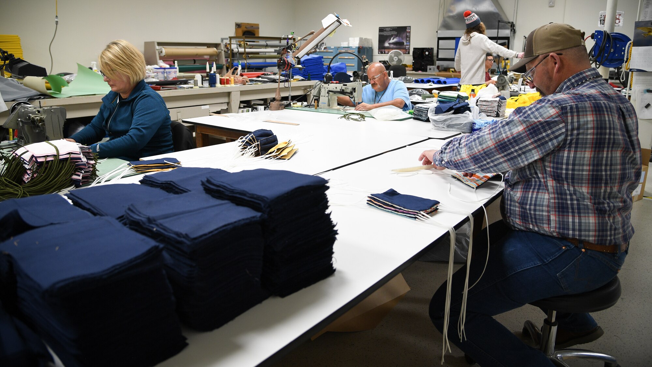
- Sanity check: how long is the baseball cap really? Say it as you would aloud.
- Twenty-seven centimetres
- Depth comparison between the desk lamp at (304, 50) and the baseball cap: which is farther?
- The desk lamp
